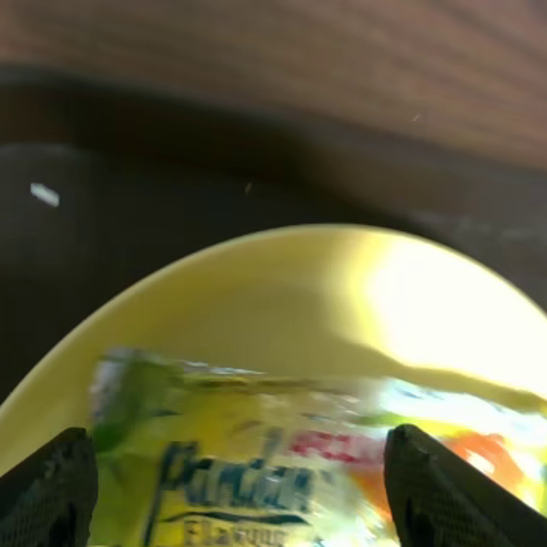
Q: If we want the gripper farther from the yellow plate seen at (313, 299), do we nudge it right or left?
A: left
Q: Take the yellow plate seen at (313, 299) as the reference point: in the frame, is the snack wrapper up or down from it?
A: down
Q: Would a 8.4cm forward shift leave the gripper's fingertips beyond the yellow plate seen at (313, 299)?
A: yes
